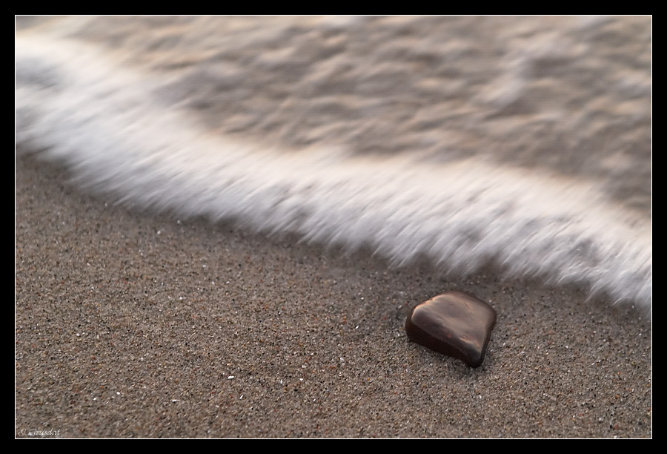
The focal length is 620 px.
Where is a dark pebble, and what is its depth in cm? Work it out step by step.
Location: (453, 326)
Edges: (407, 317), (490, 332)
Size in the image = √((490 − 407)² + (332 − 317)²) = 84 px
Actual size ≈ 5.0 cm
Depth = focal length × actual size / size in the image = 620 × 5.0 / 84 = 36.9 cm
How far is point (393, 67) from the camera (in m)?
0.510
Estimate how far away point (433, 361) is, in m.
0.365
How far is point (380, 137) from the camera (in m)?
0.473
